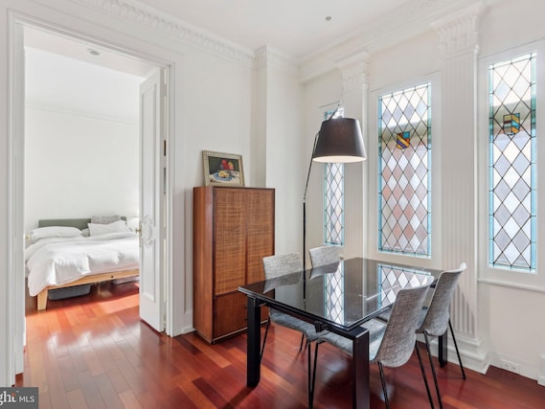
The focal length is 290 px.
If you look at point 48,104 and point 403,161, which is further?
point 48,104

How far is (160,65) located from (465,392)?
3655 mm

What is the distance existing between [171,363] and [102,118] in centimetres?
546

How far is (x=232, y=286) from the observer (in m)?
2.88

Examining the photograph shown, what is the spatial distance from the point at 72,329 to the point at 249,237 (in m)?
2.05

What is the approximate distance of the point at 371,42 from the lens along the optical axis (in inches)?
116

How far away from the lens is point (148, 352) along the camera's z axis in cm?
256

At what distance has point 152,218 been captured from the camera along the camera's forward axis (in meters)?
3.09

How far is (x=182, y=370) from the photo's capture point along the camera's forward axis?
7.49 feet

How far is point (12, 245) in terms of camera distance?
2136 mm

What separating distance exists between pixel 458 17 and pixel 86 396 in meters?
3.98

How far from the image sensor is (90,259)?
3.96 meters

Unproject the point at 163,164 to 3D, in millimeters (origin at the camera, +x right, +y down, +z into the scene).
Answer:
(-1096, -405, 2953)

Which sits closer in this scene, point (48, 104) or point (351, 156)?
point (351, 156)

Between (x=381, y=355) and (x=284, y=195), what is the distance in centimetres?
234

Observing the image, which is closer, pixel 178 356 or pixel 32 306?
pixel 178 356

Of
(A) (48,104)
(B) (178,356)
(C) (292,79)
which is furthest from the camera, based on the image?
(A) (48,104)

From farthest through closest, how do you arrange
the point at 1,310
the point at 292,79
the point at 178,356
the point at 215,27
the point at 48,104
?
1. the point at 48,104
2. the point at 292,79
3. the point at 215,27
4. the point at 178,356
5. the point at 1,310

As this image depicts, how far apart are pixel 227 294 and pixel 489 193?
8.00 feet

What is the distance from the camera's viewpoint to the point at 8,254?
2.09 meters

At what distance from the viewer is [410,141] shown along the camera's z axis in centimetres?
277

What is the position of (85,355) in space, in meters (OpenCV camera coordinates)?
(-1.58, 1.29, 2.51)

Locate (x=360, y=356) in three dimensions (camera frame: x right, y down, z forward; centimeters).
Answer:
(45, 77, 146)
